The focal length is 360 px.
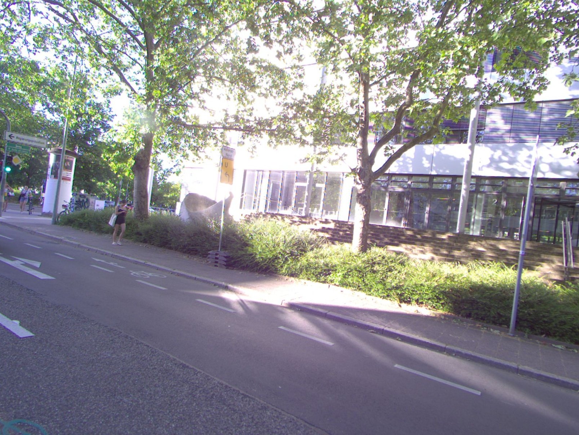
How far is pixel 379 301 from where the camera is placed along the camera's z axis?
27.2ft

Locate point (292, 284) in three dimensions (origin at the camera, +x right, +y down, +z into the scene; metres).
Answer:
(0.08, 1.68, 9.33)

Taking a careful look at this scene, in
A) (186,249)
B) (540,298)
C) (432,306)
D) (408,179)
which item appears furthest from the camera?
(408,179)

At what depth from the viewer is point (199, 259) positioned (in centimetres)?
1192

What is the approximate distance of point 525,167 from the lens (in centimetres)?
1775

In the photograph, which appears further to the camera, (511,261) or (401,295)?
(511,261)

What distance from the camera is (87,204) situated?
756 inches

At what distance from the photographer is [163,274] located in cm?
922

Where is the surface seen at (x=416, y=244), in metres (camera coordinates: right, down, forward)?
(5.52, 1.14, 15.25)

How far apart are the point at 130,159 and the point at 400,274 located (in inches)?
453

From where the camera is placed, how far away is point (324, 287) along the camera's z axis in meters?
9.12

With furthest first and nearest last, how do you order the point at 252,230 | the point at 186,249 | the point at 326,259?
1. the point at 186,249
2. the point at 252,230
3. the point at 326,259

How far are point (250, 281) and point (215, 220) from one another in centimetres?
411

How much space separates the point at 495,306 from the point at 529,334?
740mm

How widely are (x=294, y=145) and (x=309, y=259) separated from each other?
307 cm

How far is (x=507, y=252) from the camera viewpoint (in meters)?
13.6

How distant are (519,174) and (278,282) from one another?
15.3m

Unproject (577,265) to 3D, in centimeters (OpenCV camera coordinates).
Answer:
(1002, 162, 1207)

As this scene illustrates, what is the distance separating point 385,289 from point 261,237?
3.89m

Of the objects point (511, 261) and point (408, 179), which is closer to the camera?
point (511, 261)

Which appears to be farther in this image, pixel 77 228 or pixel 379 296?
pixel 77 228

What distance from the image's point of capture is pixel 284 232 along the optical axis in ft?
34.5

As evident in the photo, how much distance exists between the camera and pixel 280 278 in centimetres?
991
